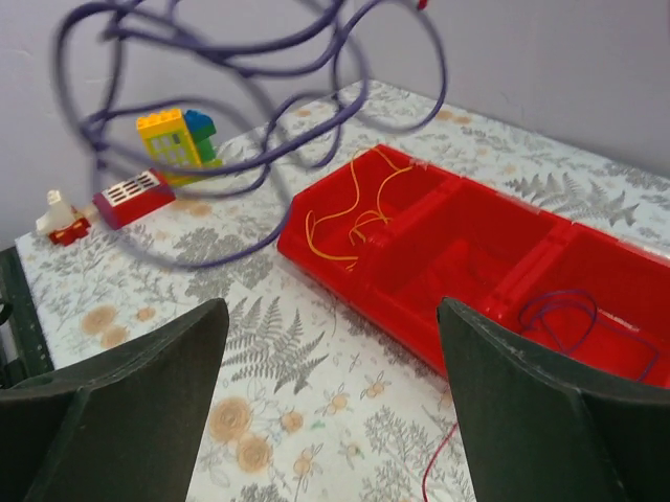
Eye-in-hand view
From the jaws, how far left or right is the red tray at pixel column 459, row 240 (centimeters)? 14.1 centimeters right
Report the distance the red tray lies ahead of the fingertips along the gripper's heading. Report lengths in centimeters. 23.4 centimeters
